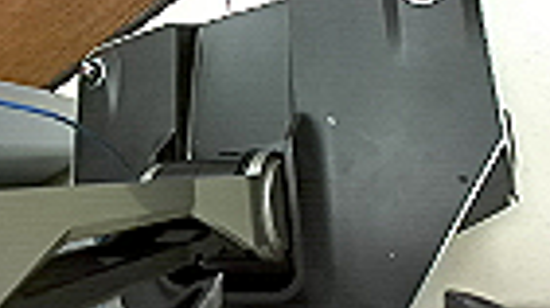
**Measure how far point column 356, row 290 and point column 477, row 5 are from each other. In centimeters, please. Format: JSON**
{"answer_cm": 34.1}

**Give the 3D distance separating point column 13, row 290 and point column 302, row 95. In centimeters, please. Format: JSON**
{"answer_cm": 33.5}

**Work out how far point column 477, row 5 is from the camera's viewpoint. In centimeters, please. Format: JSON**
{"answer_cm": 38.5}

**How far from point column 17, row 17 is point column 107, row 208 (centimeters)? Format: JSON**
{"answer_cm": 112.4}

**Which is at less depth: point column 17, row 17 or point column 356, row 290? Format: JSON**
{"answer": "point column 356, row 290"}

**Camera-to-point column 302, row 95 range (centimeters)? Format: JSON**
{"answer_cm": 43.4}

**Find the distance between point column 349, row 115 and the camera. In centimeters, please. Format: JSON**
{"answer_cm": 41.4}

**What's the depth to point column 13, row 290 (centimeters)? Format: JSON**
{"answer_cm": 17.8}

